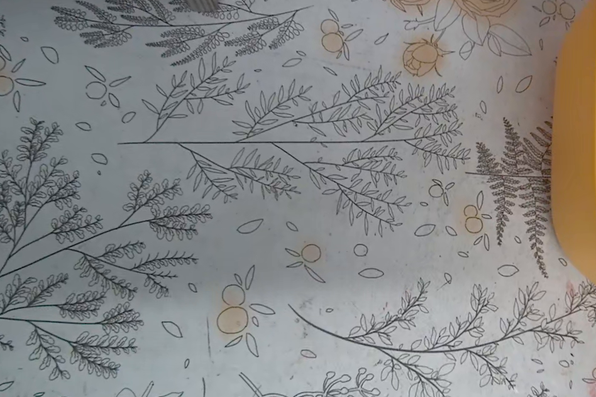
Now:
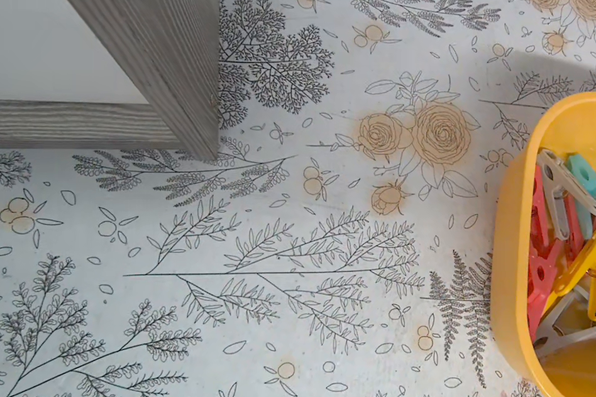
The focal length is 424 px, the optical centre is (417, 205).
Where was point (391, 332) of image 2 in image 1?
[433, 212]
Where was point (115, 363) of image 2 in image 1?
[115, 241]
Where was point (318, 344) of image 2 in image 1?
[347, 224]
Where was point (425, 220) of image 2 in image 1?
[469, 83]
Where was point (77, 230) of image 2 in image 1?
[62, 92]
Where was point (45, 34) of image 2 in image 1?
out of view
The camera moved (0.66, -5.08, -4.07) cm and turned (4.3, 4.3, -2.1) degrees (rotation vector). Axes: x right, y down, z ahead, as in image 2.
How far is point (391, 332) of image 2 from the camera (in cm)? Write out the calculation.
Same point in image 1: (433, 212)
Lens distortion: small, but non-square pixels can throw off triangulation
Depth ≈ 24.6 cm
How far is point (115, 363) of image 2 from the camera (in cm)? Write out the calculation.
Same point in image 1: (115, 241)
Lens distortion: small, but non-square pixels can throw off triangulation
Depth ≈ 21.0 cm
